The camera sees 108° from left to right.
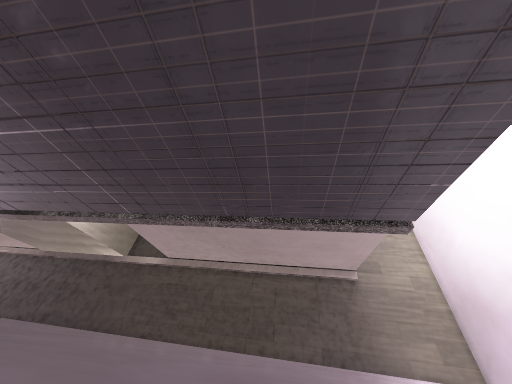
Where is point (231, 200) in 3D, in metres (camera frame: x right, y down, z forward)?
(-0.117, 0.041, 0.889)

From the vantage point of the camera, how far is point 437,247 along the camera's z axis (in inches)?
59.14

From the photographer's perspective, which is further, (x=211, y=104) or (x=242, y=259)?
(x=242, y=259)

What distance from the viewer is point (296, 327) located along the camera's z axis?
141.7 cm

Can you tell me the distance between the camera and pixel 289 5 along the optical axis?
368mm

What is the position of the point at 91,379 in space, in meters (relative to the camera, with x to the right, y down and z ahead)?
(-0.179, 0.205, 0.202)

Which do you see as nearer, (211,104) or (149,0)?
(149,0)

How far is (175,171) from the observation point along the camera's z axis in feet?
2.545

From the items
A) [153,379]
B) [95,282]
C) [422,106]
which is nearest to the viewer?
[153,379]

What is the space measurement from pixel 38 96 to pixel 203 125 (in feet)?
1.702

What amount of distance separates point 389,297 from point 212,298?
144.6cm

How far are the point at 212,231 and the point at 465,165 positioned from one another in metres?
1.274

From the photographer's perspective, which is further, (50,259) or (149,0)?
(50,259)

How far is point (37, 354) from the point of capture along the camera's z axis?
11.59 inches

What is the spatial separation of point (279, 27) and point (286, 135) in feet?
0.864

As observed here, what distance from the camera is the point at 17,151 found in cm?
78.8

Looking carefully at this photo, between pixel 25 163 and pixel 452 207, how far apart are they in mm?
2563

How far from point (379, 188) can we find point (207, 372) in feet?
2.524

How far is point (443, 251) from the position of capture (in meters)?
1.445

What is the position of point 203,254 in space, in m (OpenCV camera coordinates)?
(-0.478, 0.570, 1.692)

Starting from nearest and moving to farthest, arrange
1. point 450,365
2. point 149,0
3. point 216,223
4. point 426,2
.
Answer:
point 426,2, point 149,0, point 216,223, point 450,365

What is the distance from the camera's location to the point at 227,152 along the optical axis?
2.193ft

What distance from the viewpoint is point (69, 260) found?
203.4 centimetres
